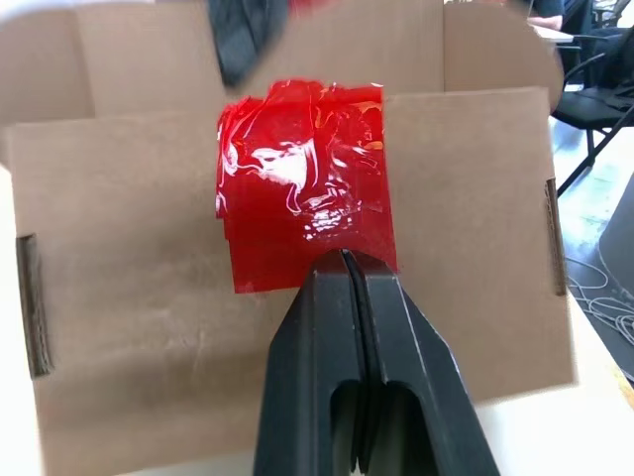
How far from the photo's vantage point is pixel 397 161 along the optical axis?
112mm

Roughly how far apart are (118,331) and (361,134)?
3.22 inches

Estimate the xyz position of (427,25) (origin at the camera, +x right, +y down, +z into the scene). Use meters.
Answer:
(0.066, -0.128, 0.231)

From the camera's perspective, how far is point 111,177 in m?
0.100

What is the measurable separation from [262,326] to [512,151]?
89 millimetres

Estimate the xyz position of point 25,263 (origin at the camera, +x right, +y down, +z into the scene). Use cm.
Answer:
(-7.6, 0.6, 10.0)

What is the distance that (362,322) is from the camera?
0.220 feet

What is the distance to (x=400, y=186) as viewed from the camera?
111mm

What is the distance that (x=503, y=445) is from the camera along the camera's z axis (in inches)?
4.92

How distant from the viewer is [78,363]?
0.095m

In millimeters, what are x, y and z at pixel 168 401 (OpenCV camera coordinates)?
(-37, 41, 97)

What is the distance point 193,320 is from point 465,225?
3.13 inches

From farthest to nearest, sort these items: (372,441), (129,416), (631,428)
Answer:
(631,428), (129,416), (372,441)

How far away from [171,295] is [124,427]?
34 mm

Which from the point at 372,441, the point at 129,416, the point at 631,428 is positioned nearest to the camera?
the point at 372,441

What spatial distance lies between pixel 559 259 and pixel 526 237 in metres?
0.016

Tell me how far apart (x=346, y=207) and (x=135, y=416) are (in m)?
0.075

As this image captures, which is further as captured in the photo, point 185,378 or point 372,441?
point 185,378

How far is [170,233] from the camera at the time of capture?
101 millimetres

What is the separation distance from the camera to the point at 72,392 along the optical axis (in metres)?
0.094

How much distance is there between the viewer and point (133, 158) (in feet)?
0.330

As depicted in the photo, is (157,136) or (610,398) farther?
(610,398)
